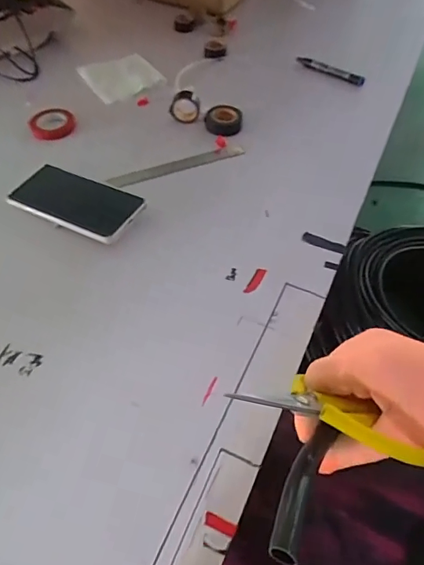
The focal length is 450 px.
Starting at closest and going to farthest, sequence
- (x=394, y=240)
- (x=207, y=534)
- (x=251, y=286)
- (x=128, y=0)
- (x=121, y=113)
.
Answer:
(x=207, y=534)
(x=251, y=286)
(x=121, y=113)
(x=128, y=0)
(x=394, y=240)

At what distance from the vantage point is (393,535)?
407 mm

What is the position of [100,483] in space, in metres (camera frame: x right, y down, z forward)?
(-0.130, 0.233, 0.525)

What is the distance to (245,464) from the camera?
1.206 ft

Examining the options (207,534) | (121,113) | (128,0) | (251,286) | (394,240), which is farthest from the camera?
(394,240)

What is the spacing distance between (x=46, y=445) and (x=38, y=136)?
0.42 m

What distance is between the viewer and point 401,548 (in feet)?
1.33

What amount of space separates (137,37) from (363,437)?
1032 mm

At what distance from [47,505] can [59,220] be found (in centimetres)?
31.9

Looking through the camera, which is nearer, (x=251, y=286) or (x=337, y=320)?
(x=251, y=286)

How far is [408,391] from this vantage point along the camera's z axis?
28.5 centimetres

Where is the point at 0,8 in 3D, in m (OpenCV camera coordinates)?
(-0.348, -0.451, 0.743)

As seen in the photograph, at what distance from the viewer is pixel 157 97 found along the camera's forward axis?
0.69 metres

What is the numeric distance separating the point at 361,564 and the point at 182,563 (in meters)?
0.18

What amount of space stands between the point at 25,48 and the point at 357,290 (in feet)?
2.86

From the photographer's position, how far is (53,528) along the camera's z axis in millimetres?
495

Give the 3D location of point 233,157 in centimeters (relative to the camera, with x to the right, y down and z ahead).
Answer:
(3.0, -17.1, 61.8)

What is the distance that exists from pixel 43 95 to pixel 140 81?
15.7 centimetres

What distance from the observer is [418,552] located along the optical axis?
0.39 meters

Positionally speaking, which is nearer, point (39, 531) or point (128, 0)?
point (39, 531)

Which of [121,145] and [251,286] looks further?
[121,145]

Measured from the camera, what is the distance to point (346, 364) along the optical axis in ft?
0.95

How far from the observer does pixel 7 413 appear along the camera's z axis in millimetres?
526
